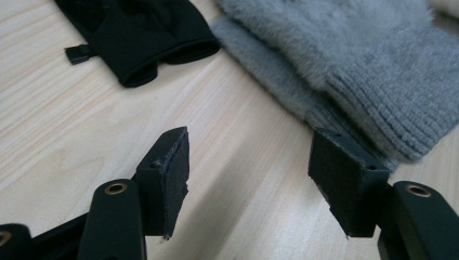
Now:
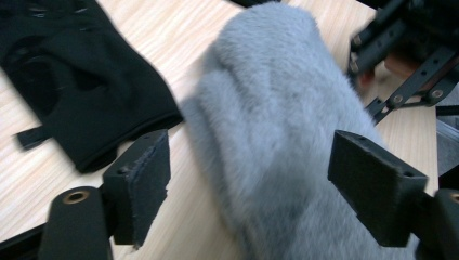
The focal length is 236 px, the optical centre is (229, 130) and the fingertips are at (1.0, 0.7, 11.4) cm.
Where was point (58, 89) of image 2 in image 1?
[104, 7]
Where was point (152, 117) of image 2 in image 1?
[190, 40]
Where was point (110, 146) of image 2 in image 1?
[152, 61]
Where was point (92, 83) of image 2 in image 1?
[134, 11]
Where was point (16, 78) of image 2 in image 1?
[63, 1]
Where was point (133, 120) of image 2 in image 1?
[172, 41]
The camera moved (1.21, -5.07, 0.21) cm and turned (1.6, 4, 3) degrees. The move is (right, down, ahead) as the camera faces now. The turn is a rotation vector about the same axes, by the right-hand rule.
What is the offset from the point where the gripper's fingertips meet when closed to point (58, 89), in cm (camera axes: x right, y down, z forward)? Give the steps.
Same point in image 1: (104, 7)
Lens distortion: small
Without the rotation = (104, 7) rotated by (-1.6, -4, -3) degrees = (78, 18)
Parallax in y = 18 - 89 = -71 px
Pixels from centre = 18 - 130 = -112 px
Depth = (focal length * move down - pixels from centre * move ahead) / parallax = (236 * (-5.07) - (-112) * 0.21) / (-71) = (-1196.52 - (-23.52)) / (-71) = -1173 / (-71) = 16.5 cm
Right of the camera ≈ -12.1 cm
Down from the camera ≈ -2.9 cm
From the fingertips = (right, down, depth) - fingertips = (-12.1, -2.9, 16.5) - (1.0, 0.7, 11.4) = (-13.1, -3.6, 5.1) cm
Between the fingers? no
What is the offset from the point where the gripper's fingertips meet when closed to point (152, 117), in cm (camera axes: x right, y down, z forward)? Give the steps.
Same point in image 1: (190, 40)
Lens distortion: small
Without the rotation = (190, 40) rotated by (-1.6, -4, -3) degrees = (169, 49)
Parallax in y = 49 - 117 = -68 px
Pixels from centre = 49 - 130 = -81 px
Depth = (focal length * move down - pixels from centre * move ahead) / parallax = (236 * (-5.07) - (-81) * 0.21) / (-68) = (-1196.52 - (-17.01)) / (-68) = -1179.51 / (-68) = 17.3 cm
Right of the camera = (x - centre x) * depth / focal length = (152 - 229) * 17.3 / 236 = -5.6 cm
Down from the camera = (y - centre y) * depth / focal length = (117 - 130) * 17.3 / 236 = -1.0 cm
From the fingertips = (right, down, depth) - fingertips = (-5.6, -1.0, 17.3) - (1.0, 0.7, 11.4) = (-6.6, -1.7, 5.9) cm
Between the fingers? no
